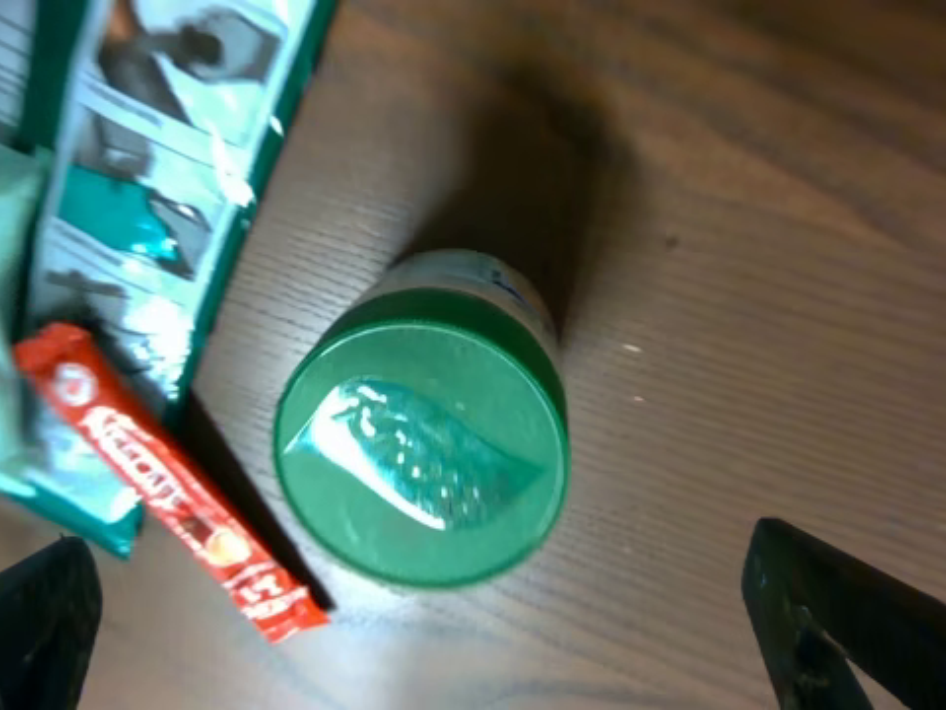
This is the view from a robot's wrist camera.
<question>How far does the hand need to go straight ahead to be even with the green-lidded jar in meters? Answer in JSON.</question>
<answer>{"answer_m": 0.046}</answer>
